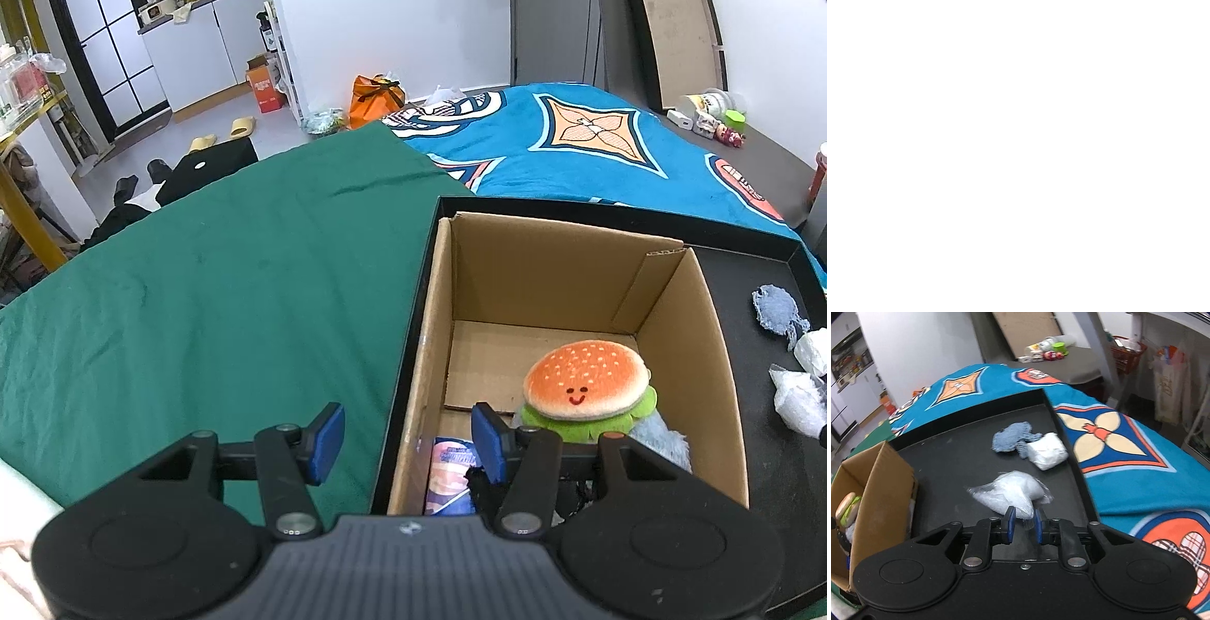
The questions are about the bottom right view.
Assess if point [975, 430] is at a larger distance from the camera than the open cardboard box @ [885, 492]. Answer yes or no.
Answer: yes
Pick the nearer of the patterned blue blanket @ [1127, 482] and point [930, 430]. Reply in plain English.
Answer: Between the patterned blue blanket @ [1127, 482] and point [930, 430], the one more in the foreground is the patterned blue blanket @ [1127, 482].
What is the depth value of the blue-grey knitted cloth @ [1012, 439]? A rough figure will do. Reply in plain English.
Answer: The camera is separated from the blue-grey knitted cloth @ [1012, 439] by 236 millimeters.
